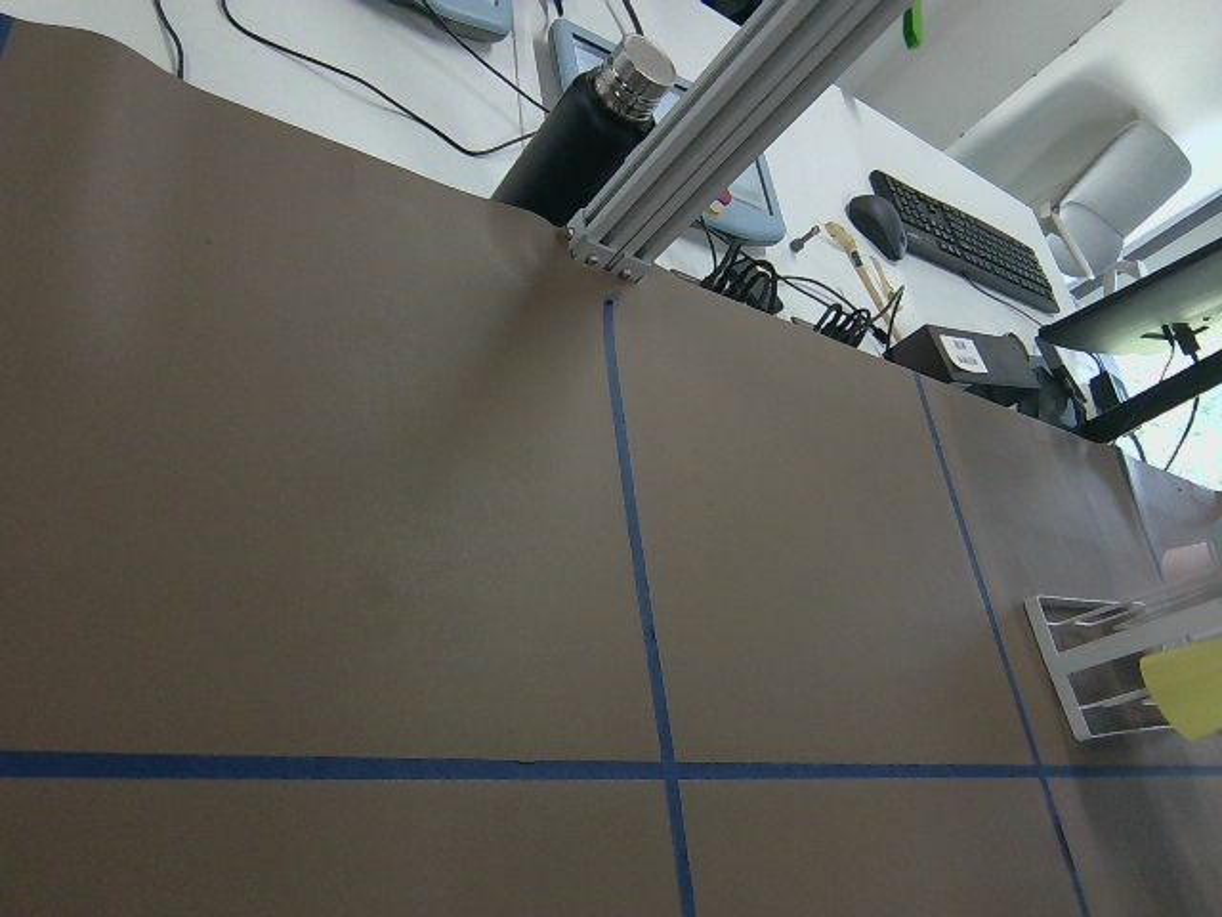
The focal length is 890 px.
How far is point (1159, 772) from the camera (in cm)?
84.5
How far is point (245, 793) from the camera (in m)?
0.38
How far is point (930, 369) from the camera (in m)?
1.07
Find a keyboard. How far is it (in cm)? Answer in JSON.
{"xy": [948, 237], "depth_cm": 137.3}
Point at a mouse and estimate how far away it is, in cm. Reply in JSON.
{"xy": [871, 211], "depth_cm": 122.8}
